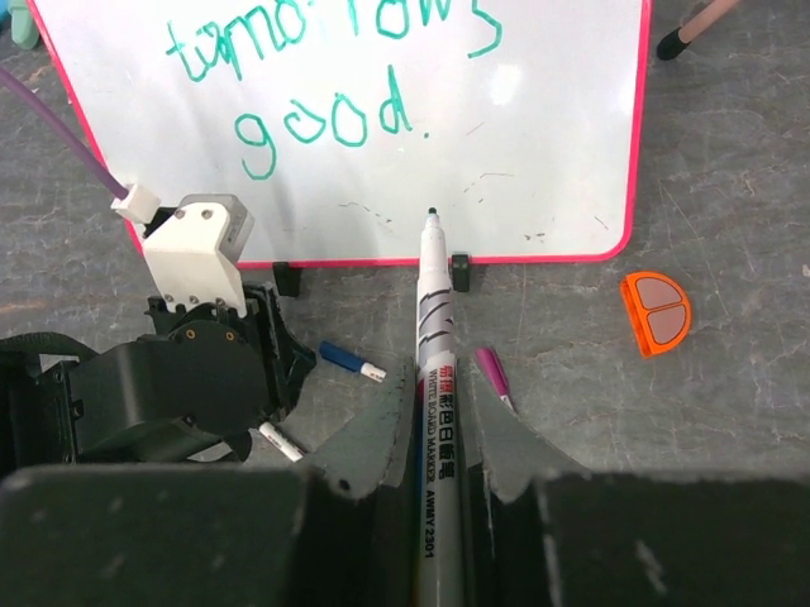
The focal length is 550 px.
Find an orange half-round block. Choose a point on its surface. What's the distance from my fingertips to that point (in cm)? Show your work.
Where the fingertips would meet: at (441, 368), depth ≈ 14.9 cm
Orange half-round block: at (654, 297), depth ≈ 41.0 cm
Forward = object depth − fingertip depth = 41.0 − 14.9 = 26.1 cm
Right of the fingertips ≈ 15.9 cm
Down from the fingertips ≈ -2.3 cm
Distance = √(forward² + right² + down²) = √(26.1² + 15.9² + (-2.3)²) = 30.6 cm
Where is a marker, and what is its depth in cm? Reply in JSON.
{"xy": [434, 325], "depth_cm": 14.0}
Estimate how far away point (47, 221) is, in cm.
53.8
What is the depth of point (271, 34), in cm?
36.9
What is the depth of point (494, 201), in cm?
41.2
